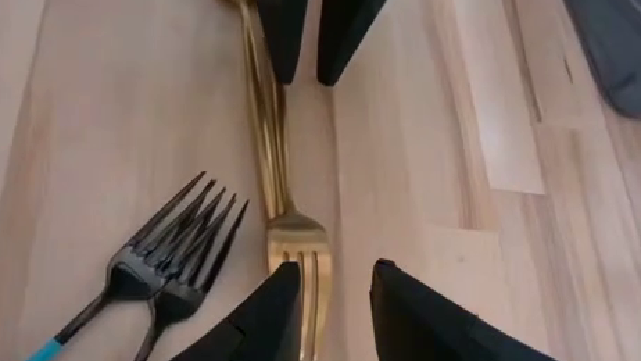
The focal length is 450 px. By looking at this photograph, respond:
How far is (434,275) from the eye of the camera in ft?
0.718

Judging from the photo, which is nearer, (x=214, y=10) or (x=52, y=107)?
(x=52, y=107)

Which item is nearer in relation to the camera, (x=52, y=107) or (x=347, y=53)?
(x=52, y=107)

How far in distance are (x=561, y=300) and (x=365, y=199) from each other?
0.122 meters

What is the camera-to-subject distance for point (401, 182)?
23.3 cm

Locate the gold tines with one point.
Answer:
[301,257]

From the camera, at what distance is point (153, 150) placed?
19.0cm

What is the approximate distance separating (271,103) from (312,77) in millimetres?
33

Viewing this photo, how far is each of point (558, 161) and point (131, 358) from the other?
262 millimetres

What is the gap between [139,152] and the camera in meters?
0.187

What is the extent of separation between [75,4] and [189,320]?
15.1 cm

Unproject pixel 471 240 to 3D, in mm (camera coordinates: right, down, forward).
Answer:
(78, 32, 235)

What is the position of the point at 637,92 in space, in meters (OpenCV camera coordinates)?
(0.204, -0.057, 0.301)

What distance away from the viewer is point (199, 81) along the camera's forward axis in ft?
0.695

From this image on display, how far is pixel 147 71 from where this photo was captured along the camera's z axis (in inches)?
8.01

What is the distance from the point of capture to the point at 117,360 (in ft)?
0.507

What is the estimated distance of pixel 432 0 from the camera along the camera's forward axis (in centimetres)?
29.9
